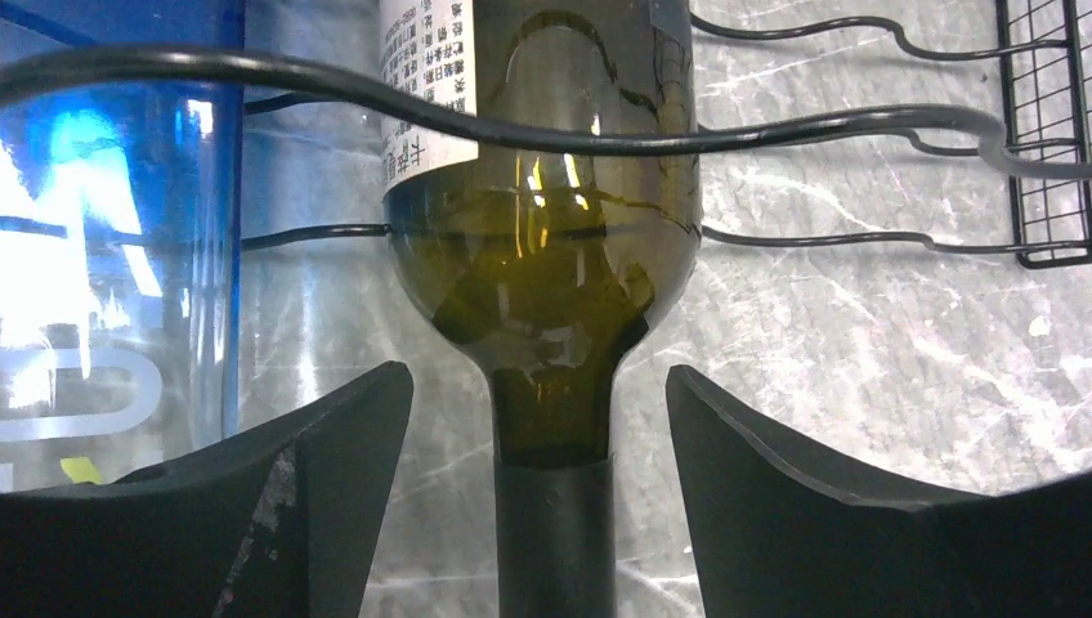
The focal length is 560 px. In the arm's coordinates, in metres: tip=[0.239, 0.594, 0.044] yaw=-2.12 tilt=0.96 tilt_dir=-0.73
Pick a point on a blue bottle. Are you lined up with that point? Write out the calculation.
Blue bottle: at (116, 258)
Spot straight below the gripper: (534, 376)
Gap right in the image ~ -0.111 m
Gap up in the image ~ 0.032 m
Image right, in the arm's axes = (cos(yaw), sin(yaw)) = (cos(-2.12), sin(-2.12)) = (-0.522, -0.853)
Image up, in the arm's axes = (-sin(yaw), cos(yaw)) = (0.853, -0.522)
Move = gap right * image right + gap up * image up = -0.111 * (-0.522, -0.853) + 0.032 * (0.853, -0.522) = (0.085, 0.078) m
New position = tip + move = (0.239, 0.594) + (0.085, 0.078) = (0.324, 0.672) m
Length of the move = sqrt(0.085**2 + 0.078**2) = 0.115 m
Lined up (within 0.02 m)? 0.115 >= 0.02, so no
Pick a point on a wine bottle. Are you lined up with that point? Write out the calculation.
Wine bottle: at (542, 243)
Spot straight below the gripper: (534, 376)
Gap right in the image ~ -0.008 m
Gap up in the image ~ 0.027 m
Image right, in the arm's axes = (cos(yaw), sin(yaw)) = (cos(-2.12), sin(-2.12)) = (-0.522, -0.853)
Image up, in the arm's axes = (-sin(yaw), cos(yaw)) = (0.853, -0.522)
Move = gap right * image right + gap up * image up = -0.008 * (-0.522, -0.853) + 0.027 * (0.853, -0.522) = (0.027, -0.007) m
New position = tip + move = (0.239, 0.594) + (0.027, -0.007) = (0.266, 0.587) m
Length of the move = sqrt(0.027**2 + (-0.007)**2) = 0.028 m
Lined up (within 0.02 m)? 0.028 >= 0.02, so no
